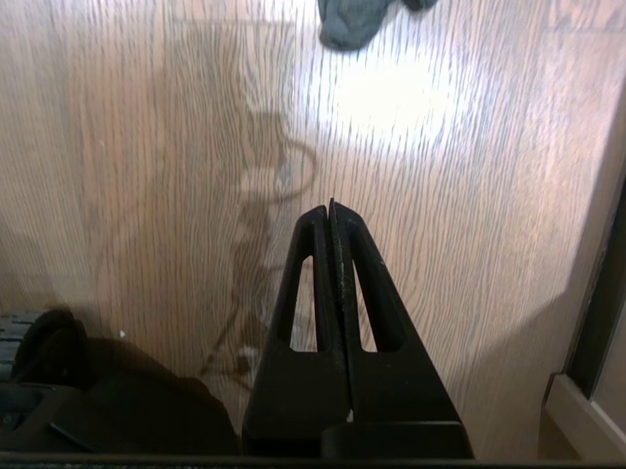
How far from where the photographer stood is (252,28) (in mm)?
426

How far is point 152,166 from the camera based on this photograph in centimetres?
47.0

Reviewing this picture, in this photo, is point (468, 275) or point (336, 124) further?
point (468, 275)

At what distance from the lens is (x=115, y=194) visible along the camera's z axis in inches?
18.86

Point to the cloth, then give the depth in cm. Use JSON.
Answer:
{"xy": [358, 20], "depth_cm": 37.2}

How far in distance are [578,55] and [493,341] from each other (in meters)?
0.351

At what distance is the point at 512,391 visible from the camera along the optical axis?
1.942 feet

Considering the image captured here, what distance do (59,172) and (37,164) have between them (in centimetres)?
2.6

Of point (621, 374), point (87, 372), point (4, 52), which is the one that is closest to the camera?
point (4, 52)

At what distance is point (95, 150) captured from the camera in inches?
18.16

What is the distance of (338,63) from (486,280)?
317 millimetres

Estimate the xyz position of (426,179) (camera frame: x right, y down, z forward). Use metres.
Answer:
(0.127, -0.064, 0.486)

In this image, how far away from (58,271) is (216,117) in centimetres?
28.2

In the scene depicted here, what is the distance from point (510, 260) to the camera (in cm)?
52.5

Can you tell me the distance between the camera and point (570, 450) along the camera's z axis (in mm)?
626

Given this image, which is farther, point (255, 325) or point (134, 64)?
point (255, 325)

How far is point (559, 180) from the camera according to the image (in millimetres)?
492

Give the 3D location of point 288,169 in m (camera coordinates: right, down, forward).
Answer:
(-0.030, -0.075, 0.477)
